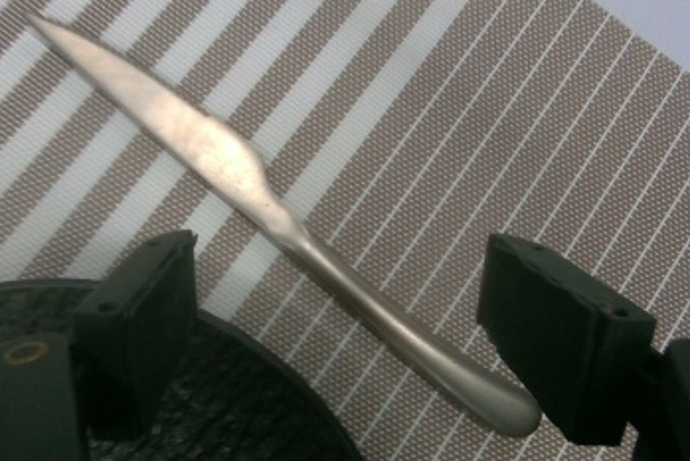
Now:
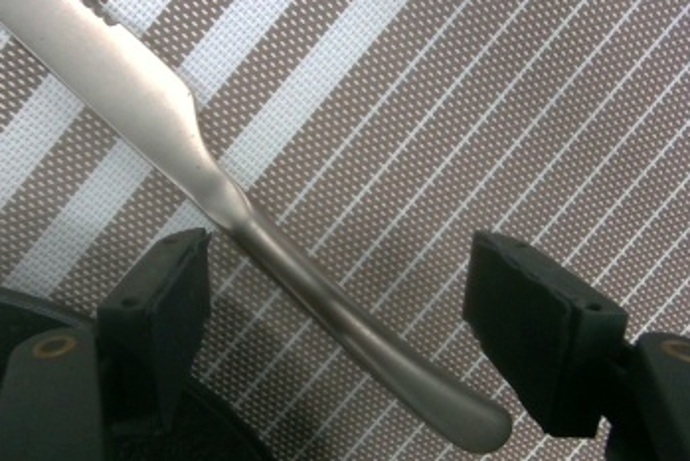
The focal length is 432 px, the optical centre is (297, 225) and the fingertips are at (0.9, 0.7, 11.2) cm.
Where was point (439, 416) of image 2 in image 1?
[475, 403]
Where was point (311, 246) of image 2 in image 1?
[353, 262]
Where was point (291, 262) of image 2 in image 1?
[339, 274]
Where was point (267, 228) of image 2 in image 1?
[319, 248]
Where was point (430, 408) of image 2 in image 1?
[466, 396]
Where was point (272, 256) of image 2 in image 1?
[324, 271]
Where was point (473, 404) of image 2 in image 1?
[503, 392]
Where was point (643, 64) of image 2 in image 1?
[616, 122]
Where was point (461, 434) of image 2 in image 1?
[496, 418]
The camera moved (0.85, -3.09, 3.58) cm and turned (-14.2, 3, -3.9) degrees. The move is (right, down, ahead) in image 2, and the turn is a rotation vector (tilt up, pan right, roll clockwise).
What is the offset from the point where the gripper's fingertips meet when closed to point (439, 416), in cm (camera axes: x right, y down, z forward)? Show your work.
Match in image 1: (475, 403)
Lens distortion: small
With the camera's turn undone = (475, 403) rotated by (14.2, -3, 3.9) degrees = (430, 295)
Shift in y = 295 - 416 = -121 px
Pixels from centre = 295 - 225 = 70 px
Depth = (focal length · move down - pixels from centre · move ahead) / shift = (432 · (-3.09) - 70 · 3.58) / (-121) = (-1334.88 - 250.6) / (-121) = -1585.48 / (-121) = 13.1 cm
Right of the camera = (x - centre x) · depth / focal length = (439 - 297) · 13.1 / 432 = 4.3 cm
Down from the camera = (y - centre y) · depth / focal length = (416 - 225) · 13.1 / 432 = 5.8 cm
From the fingertips = (right, down, depth) - fingertips = (4.3, 5.8, 13.1) - (0.9, 0.7, 11.2) = (3.4, 5.1, 1.9) cm
If I closed now, would that point be between the fingertips? no
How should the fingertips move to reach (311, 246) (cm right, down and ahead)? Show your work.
Match in image 1: (353, 262)
Lens distortion: small
With the camera's turn undone = (353, 262) rotated by (14.2, -3, 3.9) degrees = (331, 157)
Shift in y = 157 - 246 = -89 px
Pixels from centre = 157 - 225 = -68 px
Depth = (focal length · move down - pixels from centre · move ahead) / shift = (432 · (-3.09) - (-68) · 3.58) / (-89) = (-1334.88 - (-243.44)) / (-89) = -1091.44 / (-89) = 12.3 cm
Right of the camera = (x - centre x) · depth / focal length = (311 - 297) · 12.3 / 432 = 0.4 cm
Down from the camera = (y - centre y) · depth / focal length = (246 - 225) · 12.3 / 432 = 0.6 cm
From the fingertips = (right, down, depth) - fingertips = (0.4, 0.6, 12.3) - (0.9, 0.7, 11.2) = (-0.5, -0.1, 1.1) cm
If I closed now, would that point be between the fingertips? maybe
